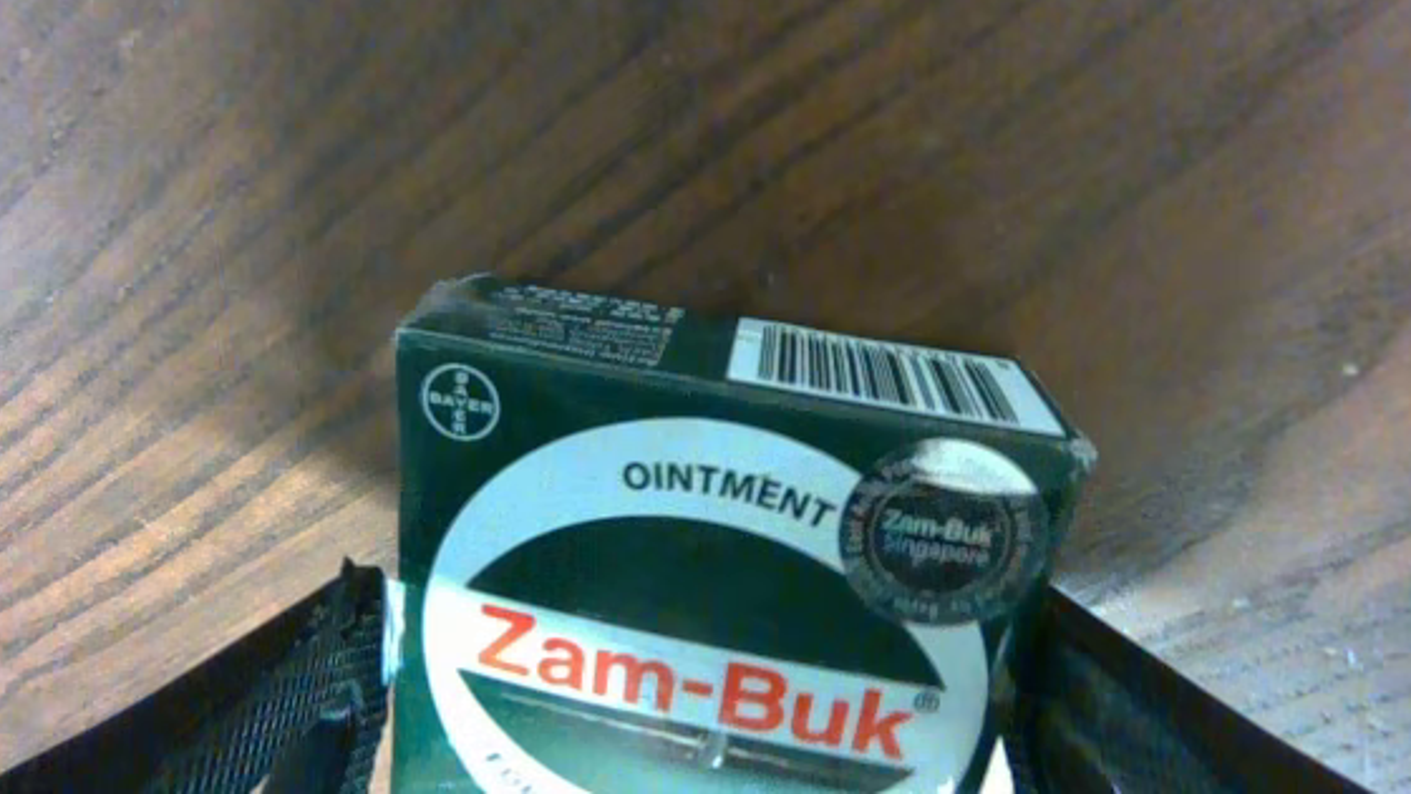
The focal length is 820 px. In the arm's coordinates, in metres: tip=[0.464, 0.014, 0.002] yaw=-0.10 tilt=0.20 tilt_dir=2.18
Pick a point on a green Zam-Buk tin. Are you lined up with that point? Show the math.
Green Zam-Buk tin: at (739, 505)
Where the gripper would land: (688, 636)
Error right in the image ≈ 0.007 m
Error up in the image ≈ 0.025 m
Image right, in the arm's axes = (cos(yaw), sin(yaw)) = (cos(-0.10), sin(-0.10)) = (0.995, -0.100)
Image up, in the arm's axes = (-sin(yaw), cos(yaw)) = (0.100, 0.995)
Move = error right × image right + error up × image up = 0.007 × (0.995, -0.100) + 0.025 × (0.100, 0.995) = (0.009, 0.024) m
Goal = tip + move = (0.464, 0.014) + (0.009, 0.024) = (0.473, 0.038) m
Length of the move = √(0.009² + 0.024²) = 0.026 m
Lined up (within 0.02 m)? 0.026 ≥ 0.02, so no
